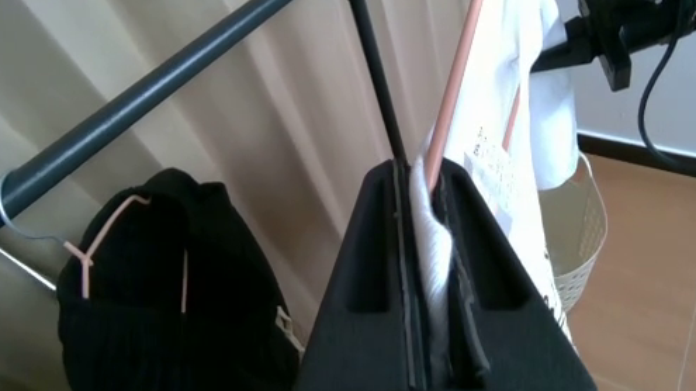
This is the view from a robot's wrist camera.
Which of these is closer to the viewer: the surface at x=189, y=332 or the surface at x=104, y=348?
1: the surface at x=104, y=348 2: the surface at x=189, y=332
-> 1
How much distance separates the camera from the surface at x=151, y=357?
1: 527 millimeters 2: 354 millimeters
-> 2
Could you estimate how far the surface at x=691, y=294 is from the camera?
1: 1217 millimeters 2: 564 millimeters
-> 1
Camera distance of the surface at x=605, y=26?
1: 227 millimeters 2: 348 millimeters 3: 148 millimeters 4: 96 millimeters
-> 2
